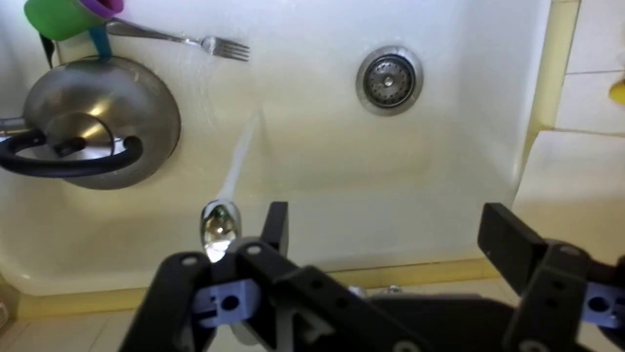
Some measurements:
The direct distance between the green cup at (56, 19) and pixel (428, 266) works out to 61.5 cm.
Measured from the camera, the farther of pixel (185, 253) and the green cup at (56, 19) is the green cup at (56, 19).
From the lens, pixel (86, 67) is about 48.3 cm away.
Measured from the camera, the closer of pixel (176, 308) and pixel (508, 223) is pixel (176, 308).
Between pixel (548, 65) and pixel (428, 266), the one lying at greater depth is pixel (428, 266).
